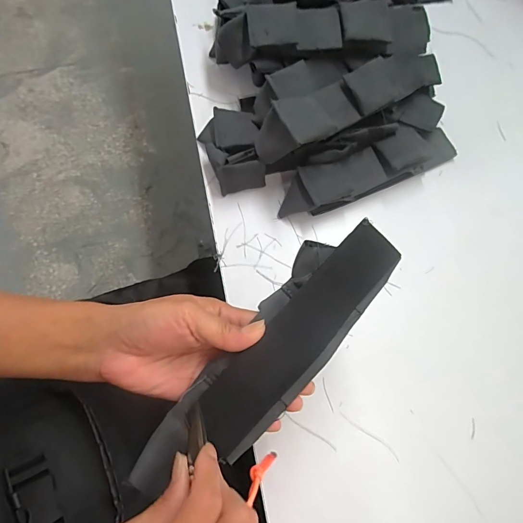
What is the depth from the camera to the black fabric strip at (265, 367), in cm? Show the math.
Opposite edges: (139, 492), (390, 241)
True span parallel to the image plane ≈ 23.3 cm
Span in the image = √((390 − 139)² + (492 − 241)²) = 355 px
Focal length ≈ 370 px
Distance = focal length × true span / span in the image = 370 × 23.3 / 355 = 24.3 cm
